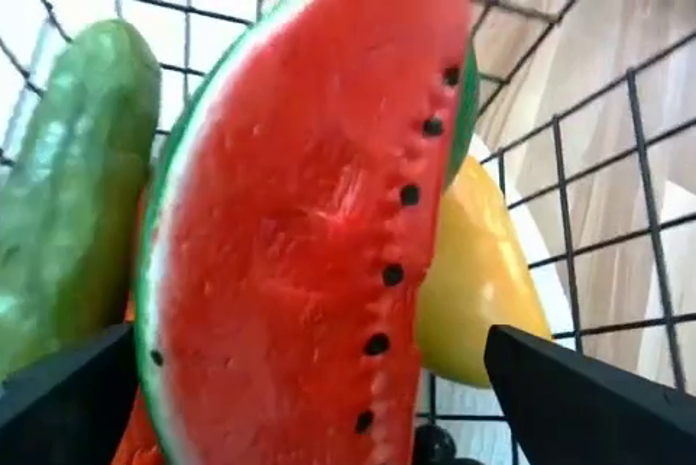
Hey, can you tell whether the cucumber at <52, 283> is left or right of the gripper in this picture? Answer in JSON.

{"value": "left"}

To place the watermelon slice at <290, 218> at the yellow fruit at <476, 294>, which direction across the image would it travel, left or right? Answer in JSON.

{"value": "right"}

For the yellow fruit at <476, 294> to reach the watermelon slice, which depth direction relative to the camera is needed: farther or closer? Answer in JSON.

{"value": "closer"}

